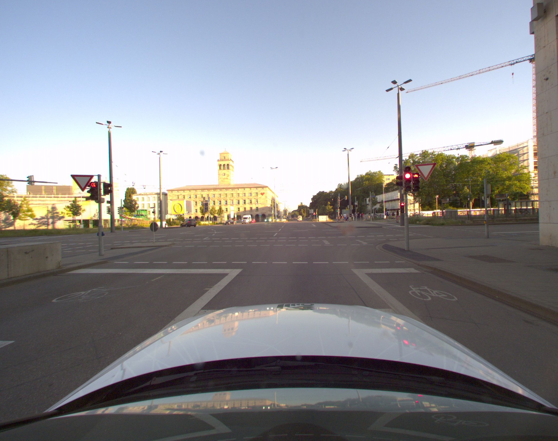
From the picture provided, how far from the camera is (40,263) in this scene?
260 inches

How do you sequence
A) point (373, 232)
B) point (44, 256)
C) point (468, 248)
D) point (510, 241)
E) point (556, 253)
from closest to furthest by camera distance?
1. point (44, 256)
2. point (556, 253)
3. point (468, 248)
4. point (510, 241)
5. point (373, 232)

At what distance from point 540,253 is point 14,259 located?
51.7ft

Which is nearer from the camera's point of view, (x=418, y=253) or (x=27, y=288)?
(x=27, y=288)

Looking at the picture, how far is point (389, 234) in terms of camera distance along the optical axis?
16290 mm

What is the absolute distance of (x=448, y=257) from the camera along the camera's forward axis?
7660 mm

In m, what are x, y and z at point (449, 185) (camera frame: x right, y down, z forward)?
(55.10, -11.17, 70.23)

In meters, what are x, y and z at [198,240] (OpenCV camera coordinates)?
(-5.54, 1.37, 16.26)

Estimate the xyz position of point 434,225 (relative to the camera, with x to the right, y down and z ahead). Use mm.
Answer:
(16505, 553, 23194)

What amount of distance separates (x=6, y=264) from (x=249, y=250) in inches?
281

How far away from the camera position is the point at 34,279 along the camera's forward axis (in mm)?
6197

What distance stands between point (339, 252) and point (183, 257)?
6.35 metres

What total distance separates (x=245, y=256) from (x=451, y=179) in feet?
265

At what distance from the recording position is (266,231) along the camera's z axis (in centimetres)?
2356

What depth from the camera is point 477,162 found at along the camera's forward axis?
64182 millimetres

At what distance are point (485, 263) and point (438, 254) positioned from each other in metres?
1.73

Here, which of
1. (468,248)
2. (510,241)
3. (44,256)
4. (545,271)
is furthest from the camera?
(510,241)

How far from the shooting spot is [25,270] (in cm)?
629

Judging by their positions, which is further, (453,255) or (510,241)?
(510,241)

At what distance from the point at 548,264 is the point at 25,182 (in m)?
34.6

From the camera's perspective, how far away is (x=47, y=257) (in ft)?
22.4

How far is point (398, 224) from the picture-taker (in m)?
25.0

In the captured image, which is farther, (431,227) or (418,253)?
(431,227)
